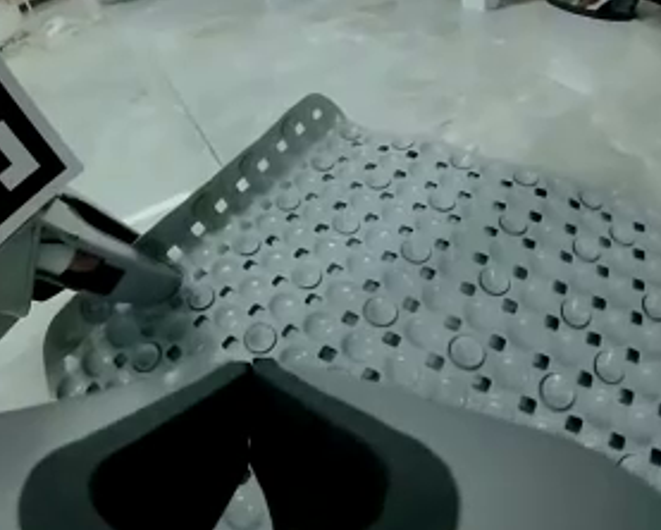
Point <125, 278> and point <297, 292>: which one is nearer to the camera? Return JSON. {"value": "point <125, 278>"}
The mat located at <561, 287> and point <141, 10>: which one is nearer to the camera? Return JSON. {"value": "mat located at <561, 287>"}
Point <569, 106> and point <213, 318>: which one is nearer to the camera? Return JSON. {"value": "point <213, 318>"}
